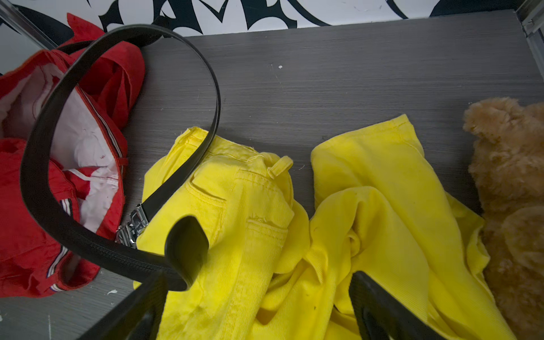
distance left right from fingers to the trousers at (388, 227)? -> For the fingers to line up with the trousers, the hand should shift 5.0 inches to the right.
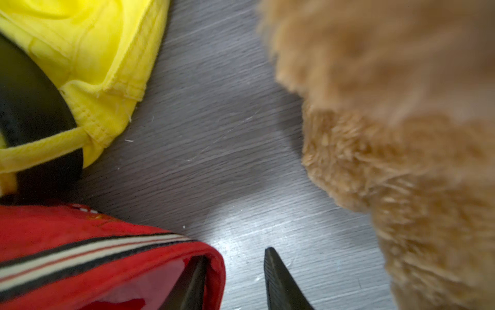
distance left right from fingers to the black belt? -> For the fingers to line up with the black belt, the hand should shift 4.8 inches to the left.
